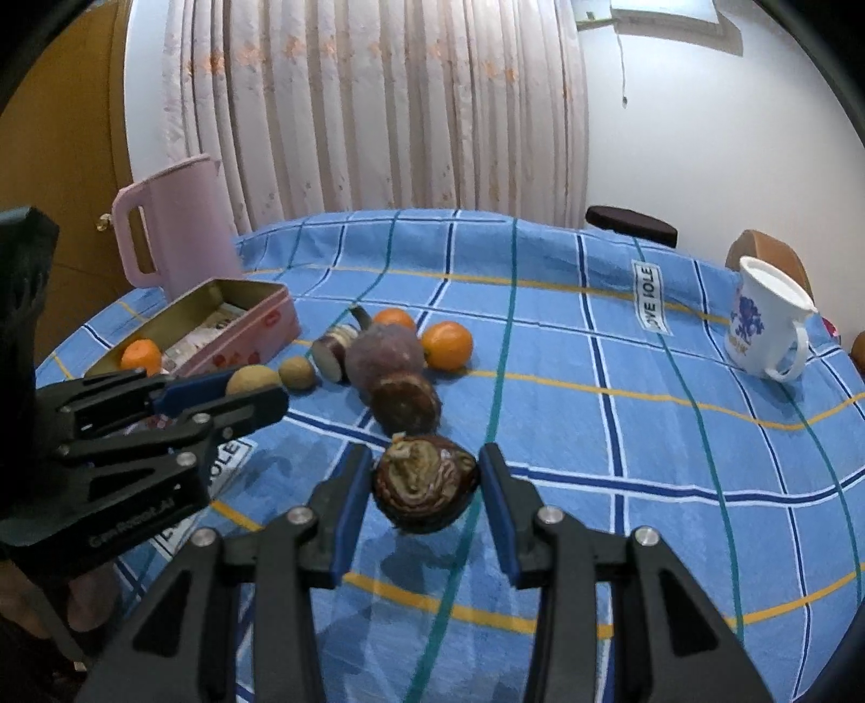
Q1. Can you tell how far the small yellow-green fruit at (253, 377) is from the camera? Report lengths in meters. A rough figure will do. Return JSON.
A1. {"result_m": 0.15}

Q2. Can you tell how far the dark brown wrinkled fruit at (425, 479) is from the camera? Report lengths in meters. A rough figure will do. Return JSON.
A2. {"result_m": 0.11}

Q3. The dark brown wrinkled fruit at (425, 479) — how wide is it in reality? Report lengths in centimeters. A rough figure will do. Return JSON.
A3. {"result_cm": 3}

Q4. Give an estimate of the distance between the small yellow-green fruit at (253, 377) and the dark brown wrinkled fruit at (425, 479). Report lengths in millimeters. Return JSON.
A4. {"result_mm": 97}

